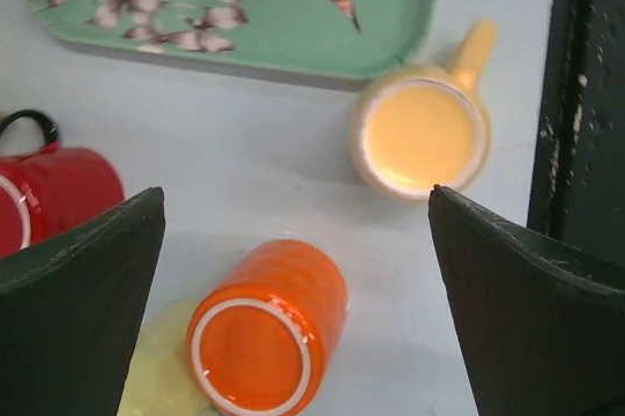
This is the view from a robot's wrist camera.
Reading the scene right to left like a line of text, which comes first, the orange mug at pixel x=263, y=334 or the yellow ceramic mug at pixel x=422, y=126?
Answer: the yellow ceramic mug
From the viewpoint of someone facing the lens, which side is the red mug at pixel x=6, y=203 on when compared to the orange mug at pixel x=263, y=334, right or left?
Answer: right
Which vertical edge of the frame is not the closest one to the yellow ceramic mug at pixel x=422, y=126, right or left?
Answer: left
